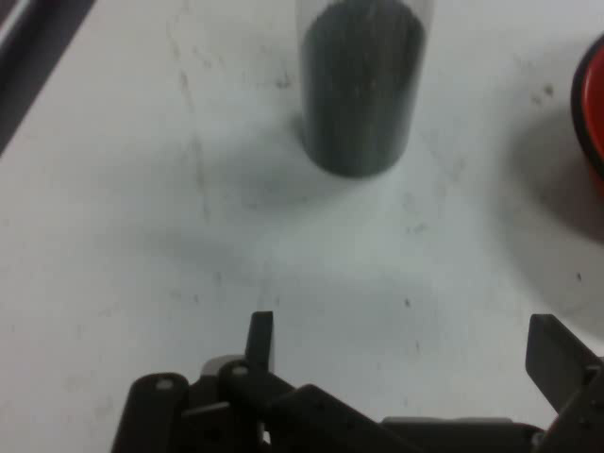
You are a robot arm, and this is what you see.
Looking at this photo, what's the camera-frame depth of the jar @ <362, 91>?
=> 275 millimeters.
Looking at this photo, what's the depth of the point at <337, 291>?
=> 307 millimeters.
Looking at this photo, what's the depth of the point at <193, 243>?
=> 324 millimeters.
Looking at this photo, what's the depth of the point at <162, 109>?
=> 369 millimeters.
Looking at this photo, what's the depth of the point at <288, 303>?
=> 305 millimeters.
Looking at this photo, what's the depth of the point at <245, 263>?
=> 316 millimeters.
